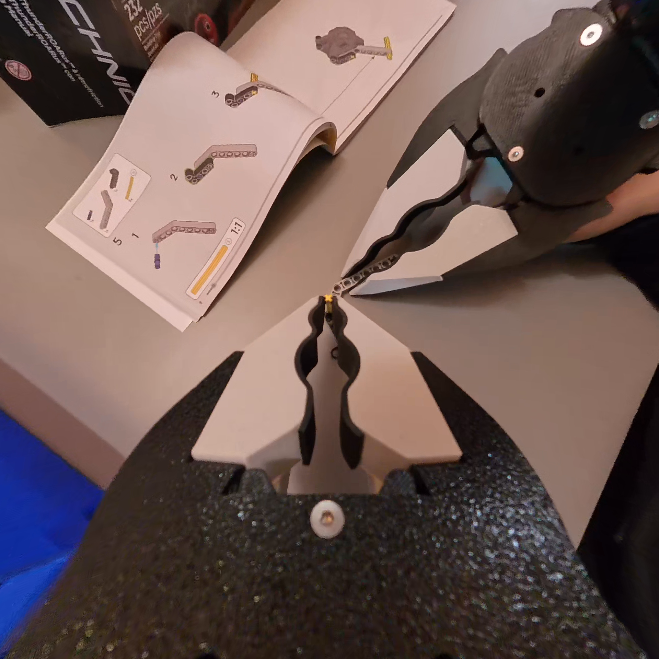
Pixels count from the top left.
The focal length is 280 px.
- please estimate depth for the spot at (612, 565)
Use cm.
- 17.1 cm
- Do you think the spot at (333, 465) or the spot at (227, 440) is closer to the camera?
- the spot at (227, 440)
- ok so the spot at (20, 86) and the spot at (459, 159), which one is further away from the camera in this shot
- the spot at (20, 86)
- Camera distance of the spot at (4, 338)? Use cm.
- 18.1 cm
